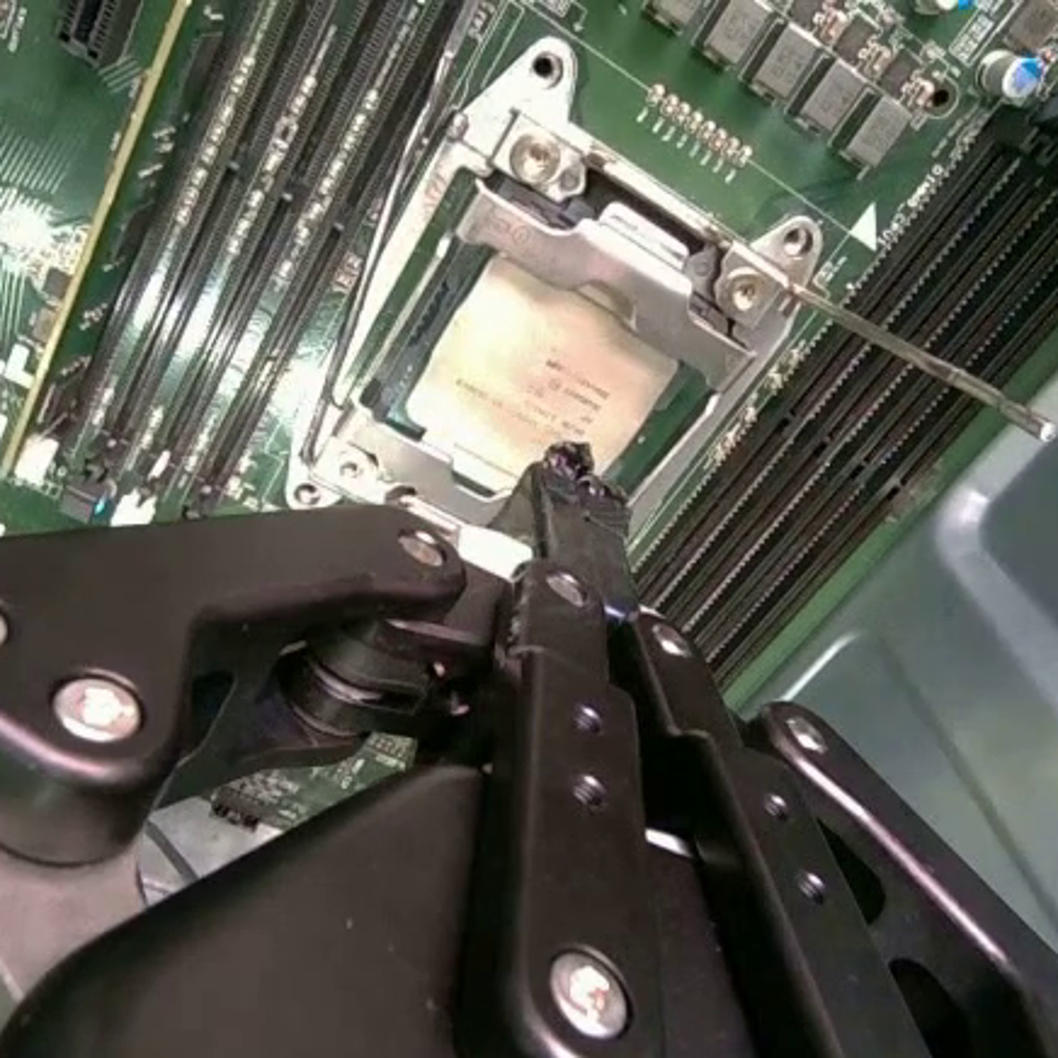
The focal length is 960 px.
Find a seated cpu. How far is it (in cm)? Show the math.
Pixel: (532, 387)
Edges: (445, 332), (621, 449)
Apparent size = √((621 − 445)² + (449 − 332)²) = 211 px
True size ≈ 4.2 cm
Depth = focal length × true size ÷ apparent size = 960 × 4.2 ÷ 211 = 19.1 cm
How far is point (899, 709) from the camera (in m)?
0.195
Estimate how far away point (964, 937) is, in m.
0.097
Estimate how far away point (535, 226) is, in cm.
16.9
